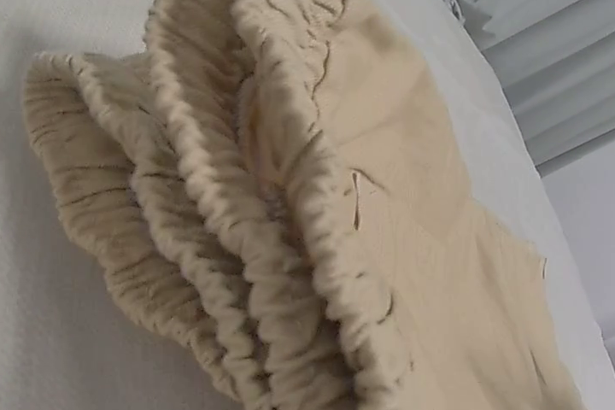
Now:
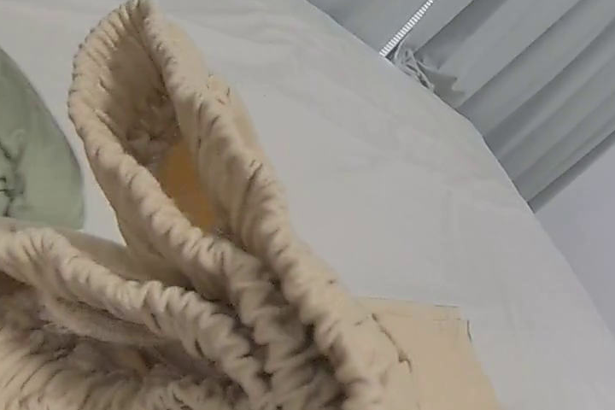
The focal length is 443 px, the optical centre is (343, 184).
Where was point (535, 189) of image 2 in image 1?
[542, 156]
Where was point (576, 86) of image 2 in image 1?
[608, 61]
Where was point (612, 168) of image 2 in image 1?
out of view
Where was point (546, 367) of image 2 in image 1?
[553, 324]
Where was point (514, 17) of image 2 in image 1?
out of view
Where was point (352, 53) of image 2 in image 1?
out of view
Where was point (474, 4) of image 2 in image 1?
out of view
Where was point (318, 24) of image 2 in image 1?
out of view
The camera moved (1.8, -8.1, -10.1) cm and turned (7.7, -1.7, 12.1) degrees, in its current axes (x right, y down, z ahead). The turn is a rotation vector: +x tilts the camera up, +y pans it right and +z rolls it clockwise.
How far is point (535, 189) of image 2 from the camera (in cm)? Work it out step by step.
Same point in image 1: (542, 156)
Lens distortion: too large to triangulate
Depth ≈ 212.4 cm
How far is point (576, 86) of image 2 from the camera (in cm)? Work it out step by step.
Same point in image 1: (608, 61)
Lens distortion: too large to triangulate
Depth ≈ 169.8 cm
